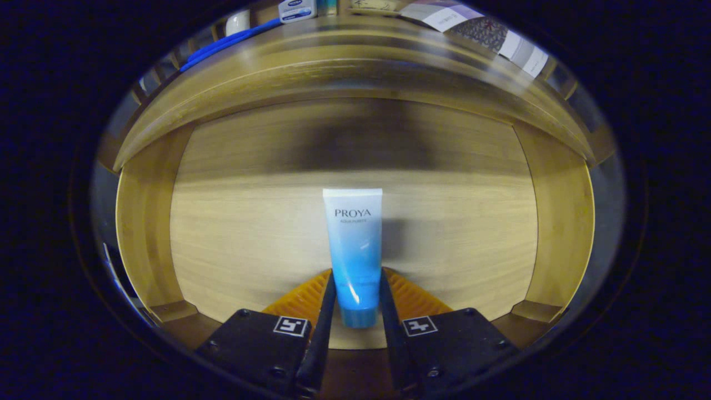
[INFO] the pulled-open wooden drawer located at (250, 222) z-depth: 13.7cm
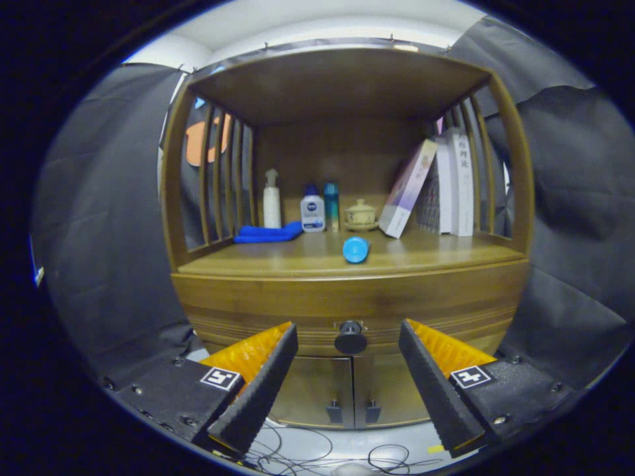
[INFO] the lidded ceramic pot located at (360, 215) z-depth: 48.4cm
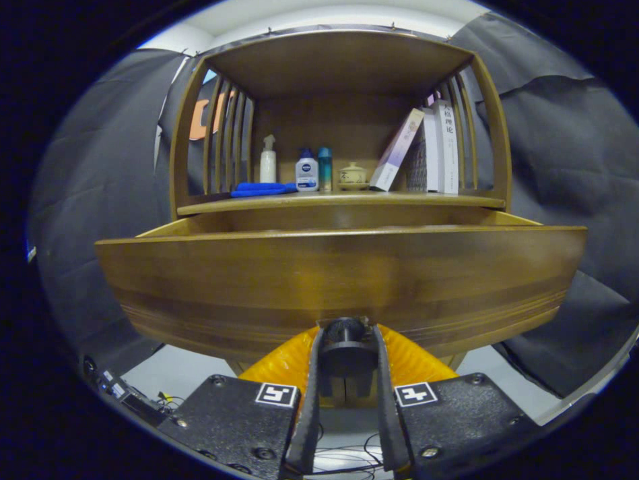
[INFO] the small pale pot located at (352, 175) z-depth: 51.2cm
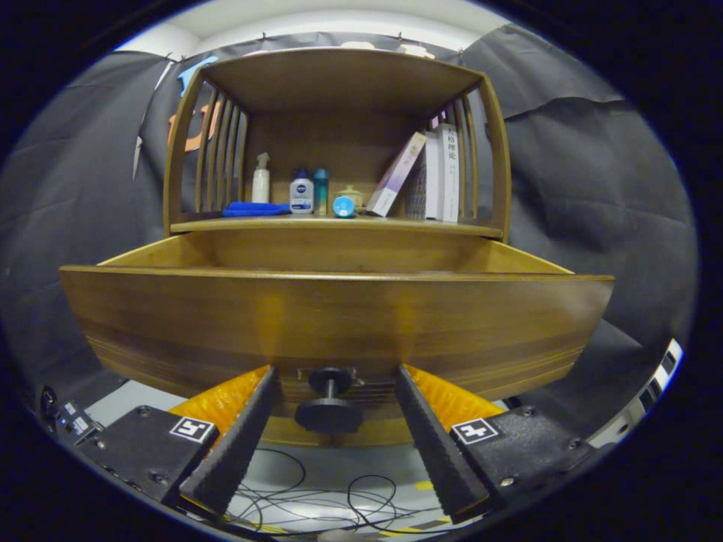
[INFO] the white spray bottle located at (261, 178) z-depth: 54.8cm
